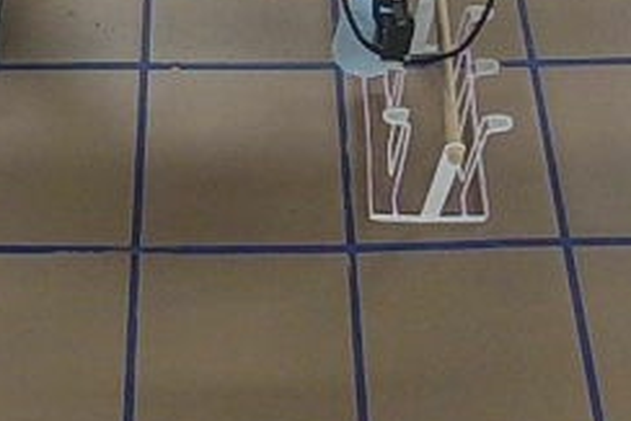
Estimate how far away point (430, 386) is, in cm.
98.8
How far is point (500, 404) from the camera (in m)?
0.98
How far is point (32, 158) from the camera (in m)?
1.12
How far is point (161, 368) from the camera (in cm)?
99.9
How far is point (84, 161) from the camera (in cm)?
111.8
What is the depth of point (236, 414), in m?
0.98
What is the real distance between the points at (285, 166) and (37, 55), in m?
0.34
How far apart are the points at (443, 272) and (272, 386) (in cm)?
22.6
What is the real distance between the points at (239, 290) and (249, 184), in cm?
13.0
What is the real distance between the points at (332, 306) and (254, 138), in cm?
22.2
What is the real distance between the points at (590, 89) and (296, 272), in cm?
43.2
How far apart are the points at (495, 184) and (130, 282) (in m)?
0.43
